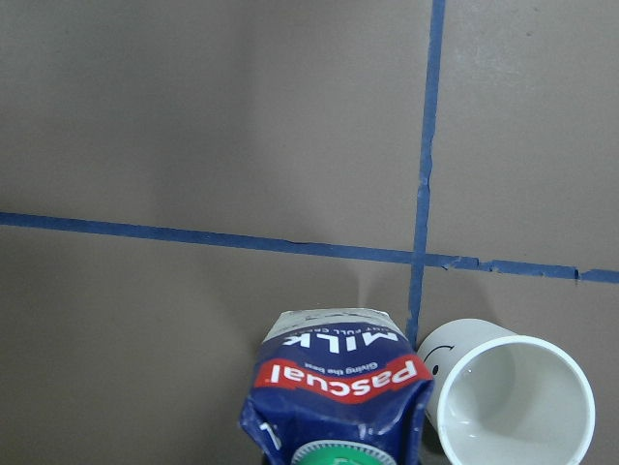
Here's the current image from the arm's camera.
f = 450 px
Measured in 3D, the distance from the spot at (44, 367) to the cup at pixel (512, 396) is 36.2 cm.
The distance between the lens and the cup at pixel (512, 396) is 34.2 cm.
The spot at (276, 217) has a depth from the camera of 35.5 cm.
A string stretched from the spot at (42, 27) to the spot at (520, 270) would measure 42.5 cm.
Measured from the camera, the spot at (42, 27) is 35.5 cm away.
